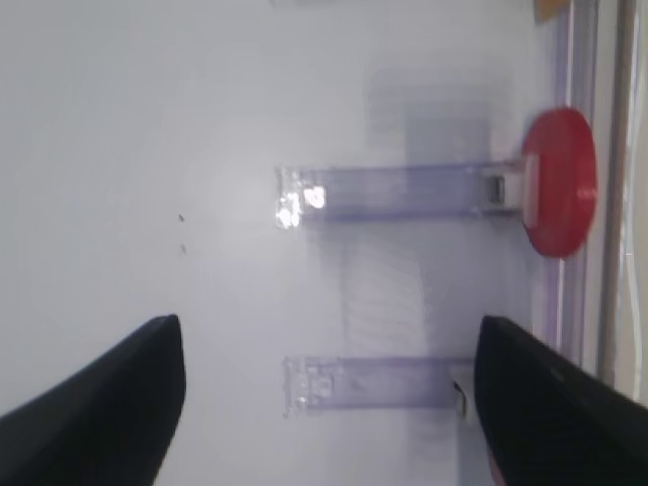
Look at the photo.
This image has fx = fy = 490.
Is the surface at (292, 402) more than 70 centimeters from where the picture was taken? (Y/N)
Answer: N
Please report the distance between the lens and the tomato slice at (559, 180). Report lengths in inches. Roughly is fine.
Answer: Depth: 10 inches.
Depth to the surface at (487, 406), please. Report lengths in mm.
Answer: Approximately 120 millimeters.
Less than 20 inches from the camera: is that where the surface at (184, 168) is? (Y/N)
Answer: Y
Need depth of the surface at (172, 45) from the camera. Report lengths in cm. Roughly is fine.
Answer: It's 31 centimeters away.
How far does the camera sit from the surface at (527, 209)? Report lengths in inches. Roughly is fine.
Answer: 11 inches.
